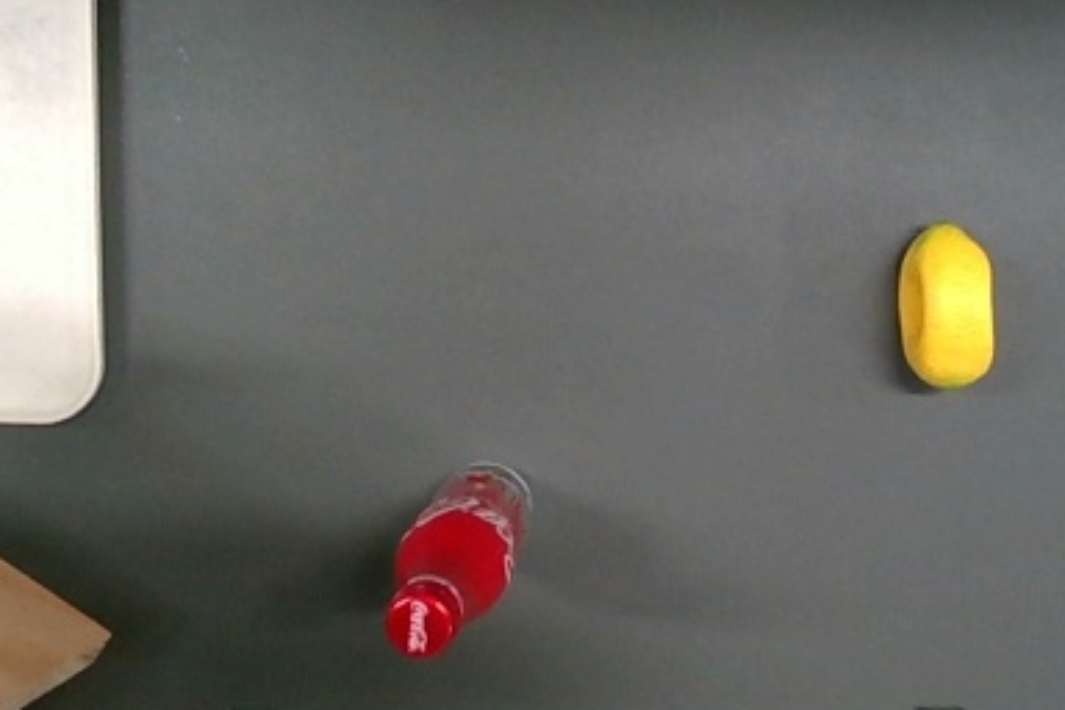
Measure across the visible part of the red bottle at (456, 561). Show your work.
Real span ≈ 4.9 cm
Edge pixels: (413, 528), (501, 595)
Apparent span = √((501 − 413)² + (595 − 528)²) = 111 px
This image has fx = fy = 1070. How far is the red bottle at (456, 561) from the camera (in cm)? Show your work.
Distance from the camera = focal length × real span ÷ apparent span = 1070 × 4.9 ÷ 111 = 47.2 cm
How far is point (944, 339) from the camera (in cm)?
54.4
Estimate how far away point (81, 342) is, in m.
0.585
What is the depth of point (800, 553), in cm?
60.6
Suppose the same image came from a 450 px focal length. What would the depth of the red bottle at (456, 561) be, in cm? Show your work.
Distance from the camera = focal length × real span ÷ apparent span = 450 × 4.9 ÷ 111 = 19.9 cm
